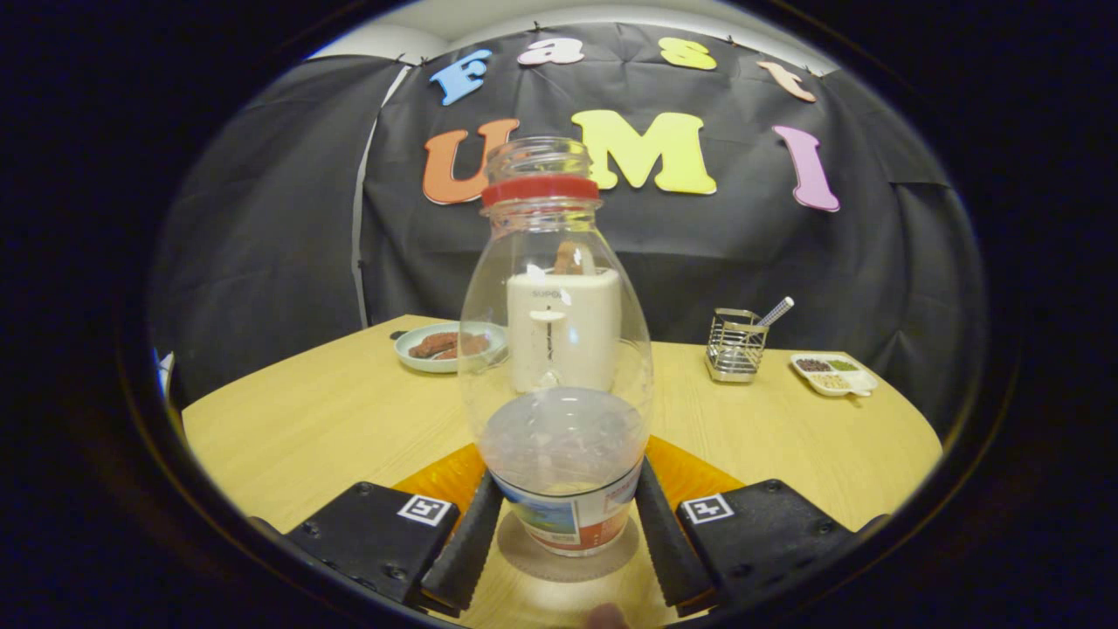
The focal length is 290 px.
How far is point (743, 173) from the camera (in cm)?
47.3
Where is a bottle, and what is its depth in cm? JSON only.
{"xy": [556, 372], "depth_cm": 7.5}
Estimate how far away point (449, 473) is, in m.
0.094
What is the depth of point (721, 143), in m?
0.470
